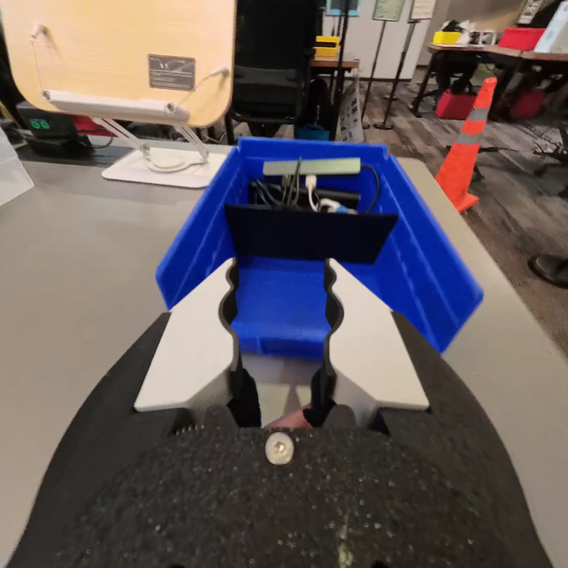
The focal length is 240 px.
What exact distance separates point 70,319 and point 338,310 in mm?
290

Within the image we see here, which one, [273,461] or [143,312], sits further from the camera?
[143,312]

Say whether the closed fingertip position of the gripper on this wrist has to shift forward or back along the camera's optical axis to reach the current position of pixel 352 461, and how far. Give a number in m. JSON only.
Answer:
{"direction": "back", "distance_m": 0.105}

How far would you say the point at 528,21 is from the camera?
3.279 m

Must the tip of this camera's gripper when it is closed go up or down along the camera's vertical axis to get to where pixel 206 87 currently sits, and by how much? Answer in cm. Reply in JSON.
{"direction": "up", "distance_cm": 26.4}

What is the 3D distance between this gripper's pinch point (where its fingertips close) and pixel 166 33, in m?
0.402

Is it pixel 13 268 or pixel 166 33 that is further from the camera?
pixel 166 33

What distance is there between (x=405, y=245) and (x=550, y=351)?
0.176 metres

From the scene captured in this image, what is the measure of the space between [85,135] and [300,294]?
660mm

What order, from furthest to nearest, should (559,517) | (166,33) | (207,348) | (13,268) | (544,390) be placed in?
(166,33)
(13,268)
(544,390)
(559,517)
(207,348)

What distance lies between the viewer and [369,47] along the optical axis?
4631 millimetres

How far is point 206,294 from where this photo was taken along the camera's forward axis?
10.1 cm

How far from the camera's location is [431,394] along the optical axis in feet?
0.209

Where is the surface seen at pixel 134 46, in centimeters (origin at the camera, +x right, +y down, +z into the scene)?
(-20.9, -33.2, 33.4)

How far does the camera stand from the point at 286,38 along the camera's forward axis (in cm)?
133.4

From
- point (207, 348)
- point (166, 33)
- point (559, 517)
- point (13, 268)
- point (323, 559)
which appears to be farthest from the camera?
point (166, 33)

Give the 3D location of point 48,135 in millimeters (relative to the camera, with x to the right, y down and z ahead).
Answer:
(-511, -323, 518)

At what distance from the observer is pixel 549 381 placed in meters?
0.216

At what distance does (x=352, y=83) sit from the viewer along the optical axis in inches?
73.44

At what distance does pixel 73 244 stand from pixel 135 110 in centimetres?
21.0

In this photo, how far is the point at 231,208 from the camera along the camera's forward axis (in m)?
0.265

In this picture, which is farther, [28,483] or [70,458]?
[28,483]

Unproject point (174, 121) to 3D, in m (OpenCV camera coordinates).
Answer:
(-0.163, -0.242, 0.354)

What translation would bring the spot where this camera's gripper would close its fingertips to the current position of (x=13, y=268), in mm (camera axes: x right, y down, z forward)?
(-336, -4, 144)

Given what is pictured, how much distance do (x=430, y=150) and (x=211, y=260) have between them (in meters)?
3.080

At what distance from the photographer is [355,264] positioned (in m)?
0.316

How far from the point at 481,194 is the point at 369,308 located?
8.008ft
